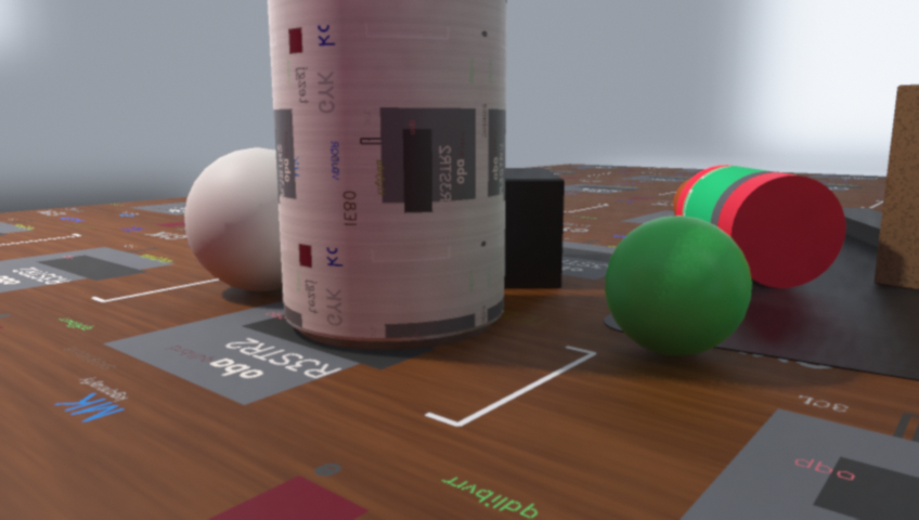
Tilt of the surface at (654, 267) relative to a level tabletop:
64 degrees
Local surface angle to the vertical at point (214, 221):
6 degrees
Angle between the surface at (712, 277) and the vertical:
17 degrees
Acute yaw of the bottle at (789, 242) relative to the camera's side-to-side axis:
90 degrees
